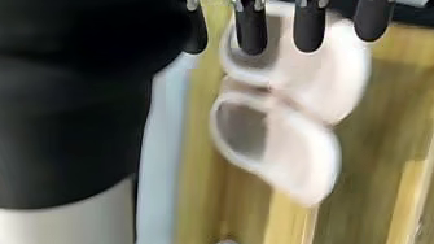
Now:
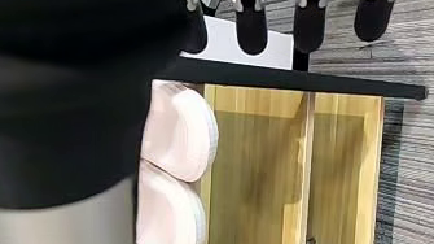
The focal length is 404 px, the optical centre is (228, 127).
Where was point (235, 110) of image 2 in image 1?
hidden
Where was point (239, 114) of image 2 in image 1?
hidden
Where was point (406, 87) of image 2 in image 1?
out of view
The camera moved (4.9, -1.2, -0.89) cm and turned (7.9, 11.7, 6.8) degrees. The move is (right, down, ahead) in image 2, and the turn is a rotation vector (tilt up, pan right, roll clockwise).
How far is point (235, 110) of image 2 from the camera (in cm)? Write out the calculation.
Same point in image 1: hidden, so can't triangulate
Depth ≈ 60.9 cm
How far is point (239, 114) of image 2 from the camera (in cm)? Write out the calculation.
Same point in image 1: hidden, so can't triangulate
Depth ≈ 60.6 cm
